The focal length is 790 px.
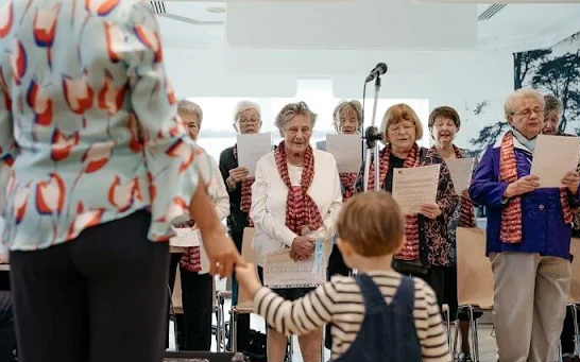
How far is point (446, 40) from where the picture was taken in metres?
7.82

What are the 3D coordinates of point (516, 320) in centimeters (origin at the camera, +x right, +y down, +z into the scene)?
(114, 70, 401)

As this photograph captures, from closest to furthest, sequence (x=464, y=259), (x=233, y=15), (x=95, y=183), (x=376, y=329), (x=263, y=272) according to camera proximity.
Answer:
(x=95, y=183)
(x=376, y=329)
(x=263, y=272)
(x=464, y=259)
(x=233, y=15)

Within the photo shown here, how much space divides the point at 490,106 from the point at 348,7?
334 centimetres

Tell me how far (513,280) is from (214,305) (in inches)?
74.6

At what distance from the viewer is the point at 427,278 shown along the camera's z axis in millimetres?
4185

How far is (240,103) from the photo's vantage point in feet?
17.6

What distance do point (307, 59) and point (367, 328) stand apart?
816cm

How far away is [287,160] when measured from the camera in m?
4.14

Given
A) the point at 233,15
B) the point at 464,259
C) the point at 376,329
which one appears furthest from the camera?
the point at 233,15

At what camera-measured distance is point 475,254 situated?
489cm

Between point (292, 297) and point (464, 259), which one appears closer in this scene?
point (292, 297)

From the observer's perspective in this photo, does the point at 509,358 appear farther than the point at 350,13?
No

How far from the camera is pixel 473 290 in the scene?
4.81m

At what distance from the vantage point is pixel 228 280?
534cm

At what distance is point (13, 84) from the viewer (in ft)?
4.61

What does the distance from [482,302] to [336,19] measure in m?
3.56

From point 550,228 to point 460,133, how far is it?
20.3ft

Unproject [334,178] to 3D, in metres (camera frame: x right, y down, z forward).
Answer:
(0.23, -0.01, 4.12)

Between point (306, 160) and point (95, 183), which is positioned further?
point (306, 160)

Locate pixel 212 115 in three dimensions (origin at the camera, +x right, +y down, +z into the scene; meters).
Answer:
(-1.01, -0.86, 10.33)

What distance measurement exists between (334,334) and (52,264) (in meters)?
0.86

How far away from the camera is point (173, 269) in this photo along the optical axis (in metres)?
4.38
